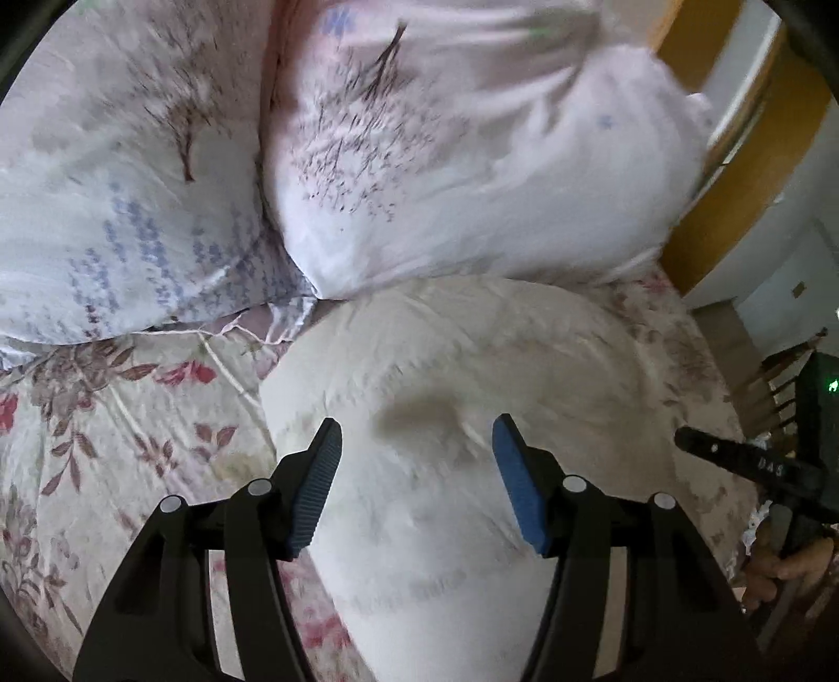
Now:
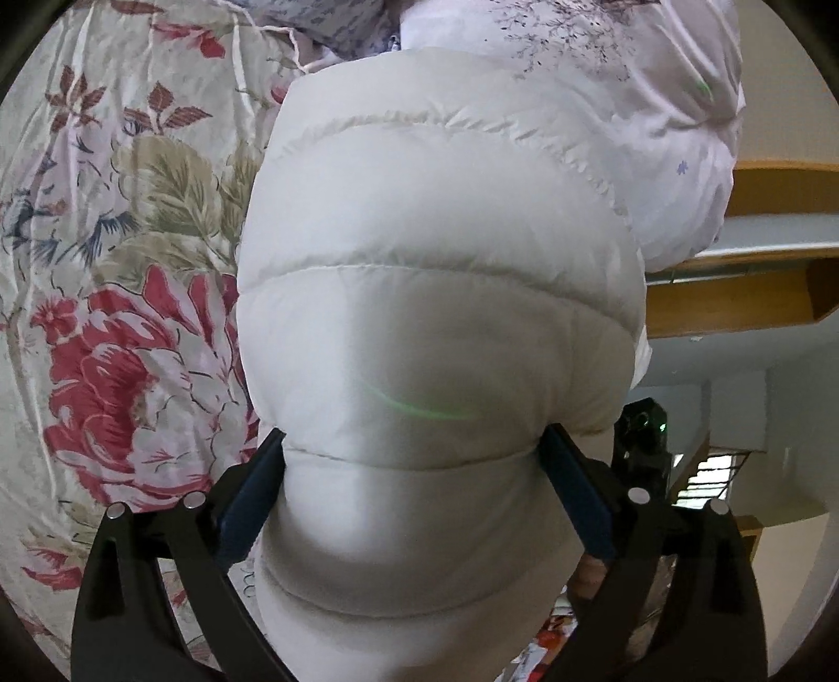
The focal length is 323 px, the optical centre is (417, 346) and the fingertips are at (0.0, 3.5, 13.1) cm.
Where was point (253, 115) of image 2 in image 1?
[259, 407]
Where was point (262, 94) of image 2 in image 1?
[255, 384]
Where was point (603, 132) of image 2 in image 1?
[501, 192]
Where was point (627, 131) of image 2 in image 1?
[521, 162]
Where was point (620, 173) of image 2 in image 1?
[554, 198]
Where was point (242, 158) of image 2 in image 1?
[272, 441]
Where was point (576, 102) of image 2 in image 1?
[454, 197]
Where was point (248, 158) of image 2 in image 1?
[274, 440]
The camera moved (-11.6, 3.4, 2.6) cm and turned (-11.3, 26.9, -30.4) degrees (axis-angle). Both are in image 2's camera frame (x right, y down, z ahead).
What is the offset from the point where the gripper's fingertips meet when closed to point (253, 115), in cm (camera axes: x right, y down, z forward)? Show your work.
Same point in image 1: (259, 407)
Lens distortion: noticeable, but triangulation still works here
Corrected for the turn = (259, 407) rotated by (11.3, -26.9, 30.4) degrees = (-3, 171)
Disparity in x = -3 - 253 = -256 px
Pixels from centre = -3 - 417 = -420 px
Depth = (focal length * move right - pixels from centre * move ahead) / disparity = (323 * (-11.6) - (-420) * 2.6) / (-256) = (-3746.8 - (-1092)) / (-256) = -2654.8 / (-256) = 10.4 cm
Right of the camera ≈ -7.4 cm
Down from the camera ≈ -10.4 cm
Offset = (right, down, depth) - fingertips = (-7.4, -10.4, 10.4) - (0.0, 3.5, 13.1) = (-7.4, -13.9, -2.7) cm
Between the fingers? no
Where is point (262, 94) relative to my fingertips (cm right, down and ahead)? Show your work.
Same point in image 1: (255, 384)
Lens distortion: too large to triangulate
Depth ≈ 11.3 cm
Right of the camera ≈ -7.9 cm
Down from the camera ≈ -12.9 cm
Offset = (right, down, depth) - fingertips = (-7.9, -12.9, 11.3) - (0.0, 3.5, 13.1) = (-7.9, -16.4, -1.8) cm
Between the fingers? no
